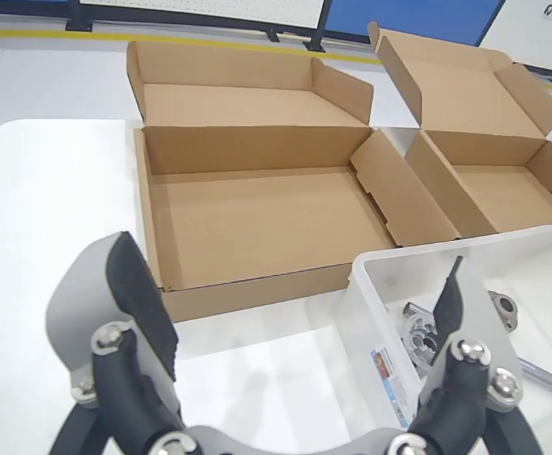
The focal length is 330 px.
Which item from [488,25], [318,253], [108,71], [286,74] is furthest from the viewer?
[488,25]

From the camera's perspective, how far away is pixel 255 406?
279 mm

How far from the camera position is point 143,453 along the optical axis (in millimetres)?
64

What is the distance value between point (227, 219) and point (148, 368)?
331 millimetres

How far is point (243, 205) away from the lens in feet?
1.414

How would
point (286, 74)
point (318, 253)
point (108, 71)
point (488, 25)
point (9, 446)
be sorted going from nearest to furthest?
1. point (9, 446)
2. point (318, 253)
3. point (286, 74)
4. point (108, 71)
5. point (488, 25)

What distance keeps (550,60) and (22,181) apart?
3.685m

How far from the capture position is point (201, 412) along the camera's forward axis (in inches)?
10.59

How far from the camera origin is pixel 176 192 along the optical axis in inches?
16.51

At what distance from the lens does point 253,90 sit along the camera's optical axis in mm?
593

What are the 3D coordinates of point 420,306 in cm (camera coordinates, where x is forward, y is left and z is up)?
(37.6, -17.0, -9.3)

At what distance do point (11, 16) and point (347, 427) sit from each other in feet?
8.397

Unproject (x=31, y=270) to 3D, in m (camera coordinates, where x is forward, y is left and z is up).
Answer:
(0.321, 0.250, -0.044)

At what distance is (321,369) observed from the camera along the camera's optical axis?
31.1cm

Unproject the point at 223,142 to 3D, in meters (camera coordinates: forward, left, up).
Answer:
(0.429, 0.068, 0.111)

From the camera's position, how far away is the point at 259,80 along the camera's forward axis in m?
0.591

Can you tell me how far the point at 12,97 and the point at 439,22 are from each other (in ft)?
8.461

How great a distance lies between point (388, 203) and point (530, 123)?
1.319ft

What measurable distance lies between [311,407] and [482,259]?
0.253 m

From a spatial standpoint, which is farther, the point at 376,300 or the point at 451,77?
the point at 451,77

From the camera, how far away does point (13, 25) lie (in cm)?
174.5

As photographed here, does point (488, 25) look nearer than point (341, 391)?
No
